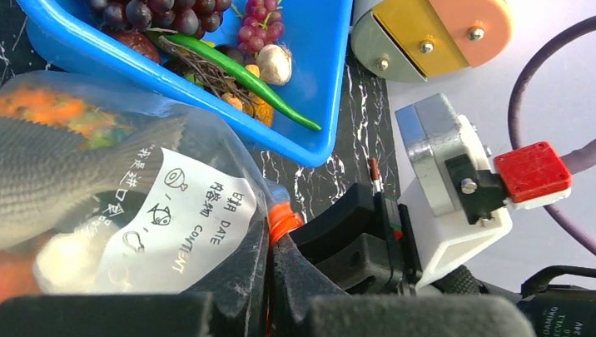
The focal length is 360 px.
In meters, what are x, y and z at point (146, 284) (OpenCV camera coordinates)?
(-0.065, 0.049, 0.148)

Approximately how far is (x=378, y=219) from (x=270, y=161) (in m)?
0.330

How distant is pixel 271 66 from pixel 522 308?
333 mm

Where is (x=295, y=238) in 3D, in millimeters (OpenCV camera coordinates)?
(-1, 41, 208)

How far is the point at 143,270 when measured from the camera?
0.490ft

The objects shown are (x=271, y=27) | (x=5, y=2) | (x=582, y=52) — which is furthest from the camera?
(x=582, y=52)

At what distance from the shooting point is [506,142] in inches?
27.85

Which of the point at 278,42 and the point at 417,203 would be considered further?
the point at 278,42

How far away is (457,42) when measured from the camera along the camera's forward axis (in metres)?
0.595

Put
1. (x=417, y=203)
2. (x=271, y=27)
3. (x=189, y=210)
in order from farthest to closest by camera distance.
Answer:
(x=271, y=27), (x=417, y=203), (x=189, y=210)

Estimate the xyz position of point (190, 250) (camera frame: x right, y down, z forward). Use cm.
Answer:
(-4.6, 3.5, 15.1)

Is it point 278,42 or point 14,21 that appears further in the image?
point 278,42

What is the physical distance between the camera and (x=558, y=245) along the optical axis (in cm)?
68.5

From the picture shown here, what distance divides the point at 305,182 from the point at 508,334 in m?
0.526

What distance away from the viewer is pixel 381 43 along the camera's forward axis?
24.34 inches

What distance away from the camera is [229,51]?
0.390m

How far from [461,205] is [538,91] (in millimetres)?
652

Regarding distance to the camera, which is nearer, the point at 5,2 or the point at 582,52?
the point at 5,2

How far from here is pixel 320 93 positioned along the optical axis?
42.1 centimetres

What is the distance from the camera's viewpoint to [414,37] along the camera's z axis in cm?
60.0

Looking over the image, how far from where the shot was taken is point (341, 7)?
1.462 ft

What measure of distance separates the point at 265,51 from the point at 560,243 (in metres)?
0.645

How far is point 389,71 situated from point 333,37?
28.5 centimetres
